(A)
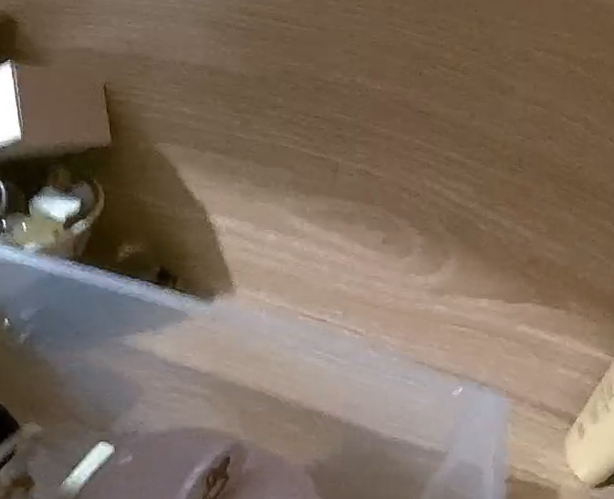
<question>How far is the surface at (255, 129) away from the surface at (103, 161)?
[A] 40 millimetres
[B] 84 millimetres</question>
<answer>[B] 84 millimetres</answer>
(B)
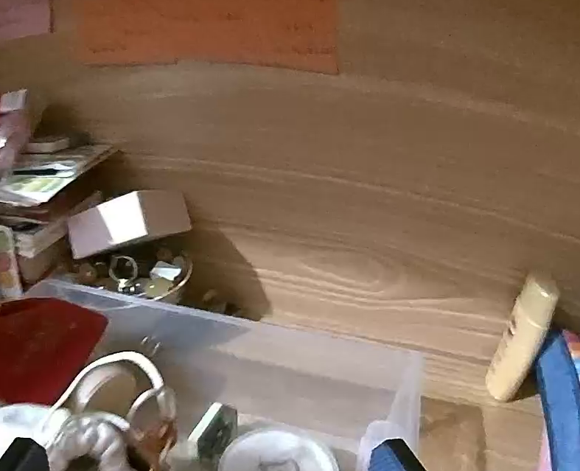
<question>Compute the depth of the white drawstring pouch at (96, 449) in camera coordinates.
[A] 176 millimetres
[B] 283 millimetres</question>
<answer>[A] 176 millimetres</answer>
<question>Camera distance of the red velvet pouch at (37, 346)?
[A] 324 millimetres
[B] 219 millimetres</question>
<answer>[B] 219 millimetres</answer>
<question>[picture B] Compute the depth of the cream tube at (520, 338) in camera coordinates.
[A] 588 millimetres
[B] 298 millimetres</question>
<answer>[B] 298 millimetres</answer>
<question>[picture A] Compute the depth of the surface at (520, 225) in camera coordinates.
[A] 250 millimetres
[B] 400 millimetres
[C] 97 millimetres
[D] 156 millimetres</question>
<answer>[A] 250 millimetres</answer>
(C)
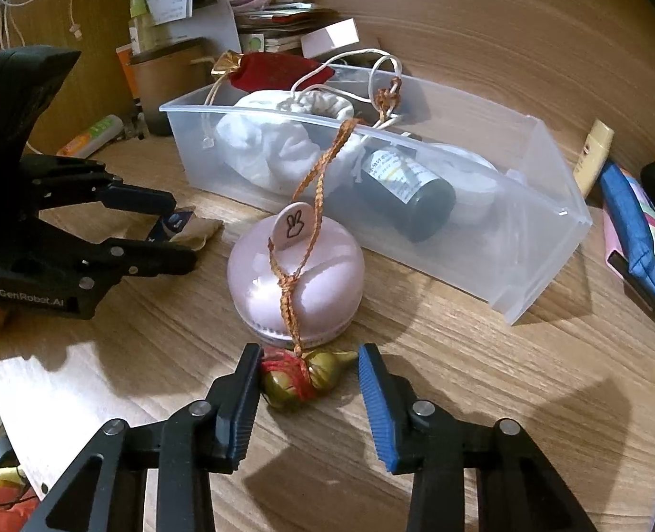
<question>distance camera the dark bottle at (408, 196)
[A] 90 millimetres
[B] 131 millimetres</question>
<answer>[B] 131 millimetres</answer>
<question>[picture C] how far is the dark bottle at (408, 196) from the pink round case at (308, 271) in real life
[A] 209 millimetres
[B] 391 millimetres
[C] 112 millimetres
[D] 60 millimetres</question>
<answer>[D] 60 millimetres</answer>
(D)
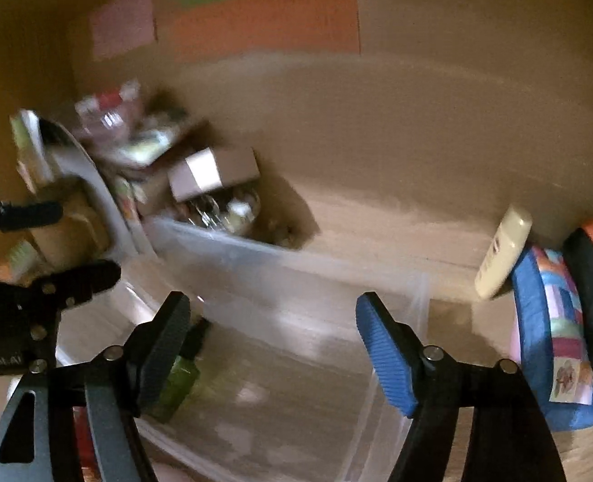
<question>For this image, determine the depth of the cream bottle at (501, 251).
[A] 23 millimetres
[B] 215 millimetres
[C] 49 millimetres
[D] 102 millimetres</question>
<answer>[B] 215 millimetres</answer>
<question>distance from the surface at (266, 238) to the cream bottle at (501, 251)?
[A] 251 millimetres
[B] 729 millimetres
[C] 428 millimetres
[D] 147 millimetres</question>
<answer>[A] 251 millimetres</answer>
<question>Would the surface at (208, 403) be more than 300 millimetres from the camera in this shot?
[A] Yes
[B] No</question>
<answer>[B] No</answer>
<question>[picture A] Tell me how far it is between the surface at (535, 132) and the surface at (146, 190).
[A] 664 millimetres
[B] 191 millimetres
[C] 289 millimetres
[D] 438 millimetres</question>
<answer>[B] 191 millimetres</answer>
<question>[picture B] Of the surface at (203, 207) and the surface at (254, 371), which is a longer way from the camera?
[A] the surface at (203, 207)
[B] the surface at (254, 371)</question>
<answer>[A] the surface at (203, 207)</answer>
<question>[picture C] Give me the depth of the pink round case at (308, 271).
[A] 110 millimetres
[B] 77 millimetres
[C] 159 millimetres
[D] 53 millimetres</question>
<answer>[A] 110 millimetres</answer>
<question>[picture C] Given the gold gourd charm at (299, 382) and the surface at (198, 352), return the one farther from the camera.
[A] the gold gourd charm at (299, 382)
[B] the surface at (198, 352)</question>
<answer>[B] the surface at (198, 352)</answer>
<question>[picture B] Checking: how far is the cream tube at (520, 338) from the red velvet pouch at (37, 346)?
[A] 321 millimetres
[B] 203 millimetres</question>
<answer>[A] 321 millimetres</answer>
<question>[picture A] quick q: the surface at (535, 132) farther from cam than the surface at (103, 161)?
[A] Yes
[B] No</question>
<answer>[B] No</answer>
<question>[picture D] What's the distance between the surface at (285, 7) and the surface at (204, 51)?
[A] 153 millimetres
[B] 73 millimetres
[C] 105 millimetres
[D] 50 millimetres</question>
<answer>[C] 105 millimetres</answer>
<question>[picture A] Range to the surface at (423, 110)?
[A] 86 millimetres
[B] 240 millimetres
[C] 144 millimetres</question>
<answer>[B] 240 millimetres</answer>
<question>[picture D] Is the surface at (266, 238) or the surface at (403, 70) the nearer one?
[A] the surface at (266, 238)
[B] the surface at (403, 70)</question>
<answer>[B] the surface at (403, 70)</answer>
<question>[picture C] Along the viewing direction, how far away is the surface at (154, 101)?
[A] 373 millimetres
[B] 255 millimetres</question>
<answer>[B] 255 millimetres</answer>
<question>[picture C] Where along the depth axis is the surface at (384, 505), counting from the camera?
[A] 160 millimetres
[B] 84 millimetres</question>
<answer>[B] 84 millimetres</answer>
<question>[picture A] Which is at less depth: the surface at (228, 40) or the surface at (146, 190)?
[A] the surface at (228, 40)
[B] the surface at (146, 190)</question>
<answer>[A] the surface at (228, 40)</answer>
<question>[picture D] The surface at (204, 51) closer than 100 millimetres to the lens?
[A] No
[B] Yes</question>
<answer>[A] No</answer>
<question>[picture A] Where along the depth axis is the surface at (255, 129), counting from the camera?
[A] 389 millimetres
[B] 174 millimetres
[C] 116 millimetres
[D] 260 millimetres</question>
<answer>[D] 260 millimetres</answer>
